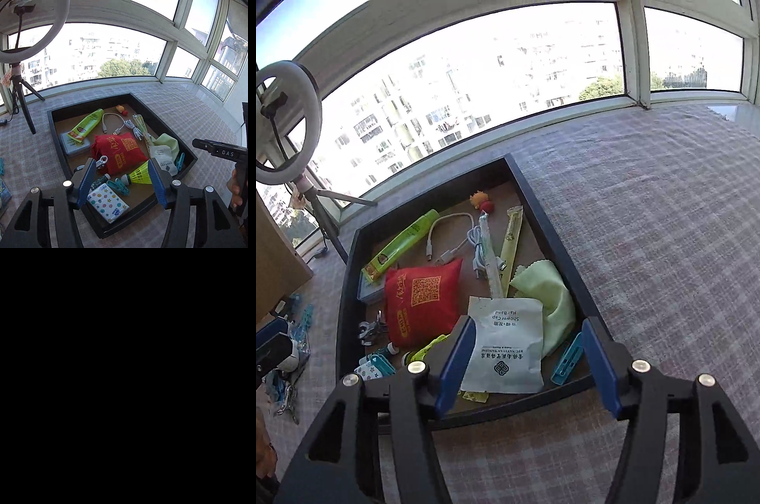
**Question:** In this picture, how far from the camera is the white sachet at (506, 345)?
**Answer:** Its depth is about 21.0 cm.

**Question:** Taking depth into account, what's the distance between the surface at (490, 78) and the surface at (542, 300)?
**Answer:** It comes to 48.2 cm.

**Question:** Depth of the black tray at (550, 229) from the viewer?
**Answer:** The camera is 25.0 cm from the black tray at (550, 229).

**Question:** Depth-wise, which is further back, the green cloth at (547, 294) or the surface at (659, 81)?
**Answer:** The surface at (659, 81) sits farther back.

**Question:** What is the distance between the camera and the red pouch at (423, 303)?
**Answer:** Close to 24.3 cm.

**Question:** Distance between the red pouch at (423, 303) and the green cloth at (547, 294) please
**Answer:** It comes to 13.2 cm.

